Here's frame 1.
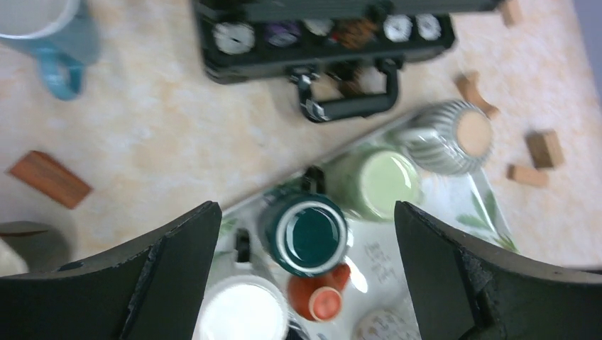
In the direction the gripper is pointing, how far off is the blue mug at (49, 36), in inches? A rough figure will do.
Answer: 6 inches
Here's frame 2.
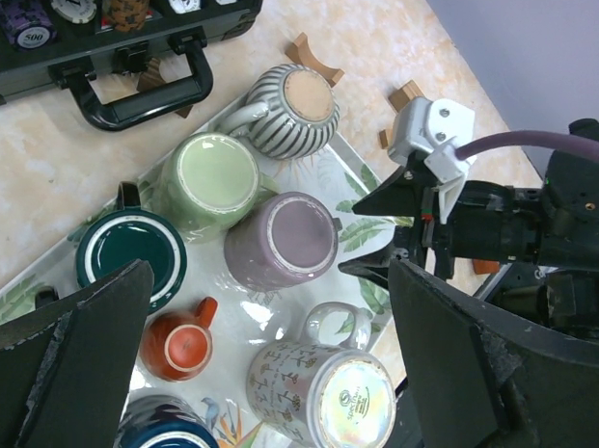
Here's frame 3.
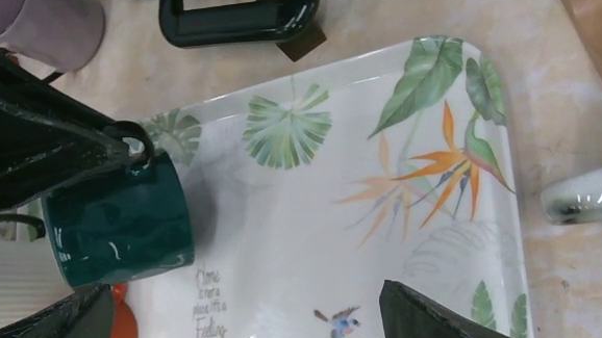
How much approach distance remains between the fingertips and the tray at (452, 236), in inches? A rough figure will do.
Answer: 4 inches
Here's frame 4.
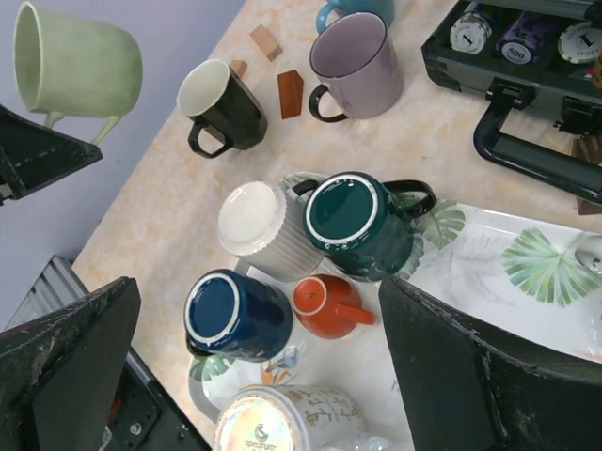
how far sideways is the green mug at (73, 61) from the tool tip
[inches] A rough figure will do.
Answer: left by 6 inches
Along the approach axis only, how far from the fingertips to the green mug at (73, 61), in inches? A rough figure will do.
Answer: 9 inches
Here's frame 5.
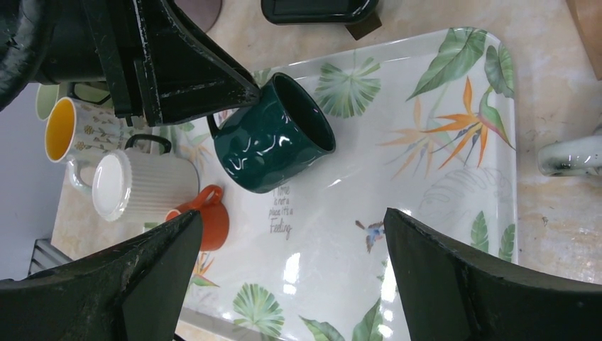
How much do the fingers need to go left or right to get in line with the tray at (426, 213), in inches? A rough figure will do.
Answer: right by 4 inches
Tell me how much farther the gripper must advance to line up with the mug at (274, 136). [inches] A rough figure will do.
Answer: 4 inches
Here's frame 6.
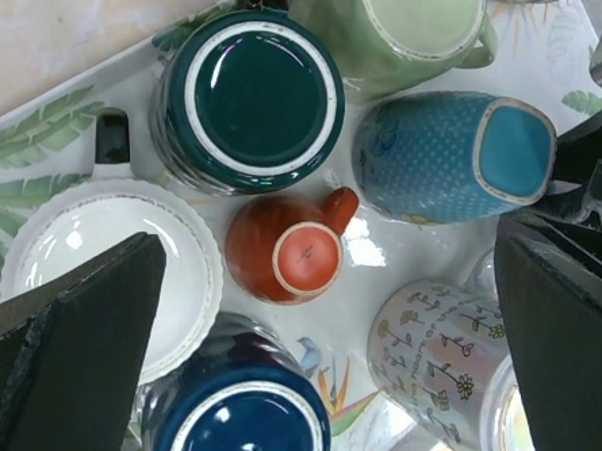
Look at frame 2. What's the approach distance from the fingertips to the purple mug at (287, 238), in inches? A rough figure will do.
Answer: 6 inches
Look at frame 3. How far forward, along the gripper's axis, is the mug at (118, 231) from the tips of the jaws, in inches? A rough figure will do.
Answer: 4 inches
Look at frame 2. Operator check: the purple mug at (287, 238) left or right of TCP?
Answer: right
